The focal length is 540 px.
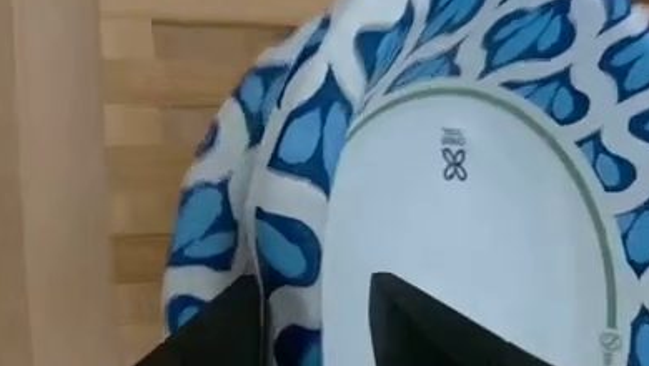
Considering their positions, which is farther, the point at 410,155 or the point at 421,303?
the point at 410,155

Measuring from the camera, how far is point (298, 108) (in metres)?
0.10

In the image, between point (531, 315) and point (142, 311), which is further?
point (531, 315)

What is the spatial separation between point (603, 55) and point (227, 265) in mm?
133

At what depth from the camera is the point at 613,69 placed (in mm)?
175

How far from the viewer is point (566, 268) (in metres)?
0.18

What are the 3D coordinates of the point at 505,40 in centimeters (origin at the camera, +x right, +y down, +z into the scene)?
(5.1, -4.0, 16.2)

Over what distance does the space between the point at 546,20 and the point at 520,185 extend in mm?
50

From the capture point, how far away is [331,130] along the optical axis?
0.10 meters

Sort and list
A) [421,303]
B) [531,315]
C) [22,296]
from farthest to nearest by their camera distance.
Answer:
1. [22,296]
2. [531,315]
3. [421,303]

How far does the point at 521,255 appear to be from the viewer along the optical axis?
17.7 centimetres

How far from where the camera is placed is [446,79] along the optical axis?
166 mm

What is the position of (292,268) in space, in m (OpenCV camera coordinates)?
(-0.006, 0.015, 0.095)

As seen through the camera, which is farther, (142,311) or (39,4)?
(39,4)

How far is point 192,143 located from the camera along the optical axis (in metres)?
0.16

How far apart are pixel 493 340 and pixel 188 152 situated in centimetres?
10.8

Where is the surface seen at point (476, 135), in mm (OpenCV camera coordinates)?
(46, -14, 173)

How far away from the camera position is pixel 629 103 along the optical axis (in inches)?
7.06

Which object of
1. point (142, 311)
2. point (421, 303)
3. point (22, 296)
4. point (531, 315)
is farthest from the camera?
point (22, 296)

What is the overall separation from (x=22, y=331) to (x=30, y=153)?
0.331 ft

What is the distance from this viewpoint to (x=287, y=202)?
9.7 cm

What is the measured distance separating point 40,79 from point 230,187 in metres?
0.24

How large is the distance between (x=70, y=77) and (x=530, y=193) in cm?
25.7
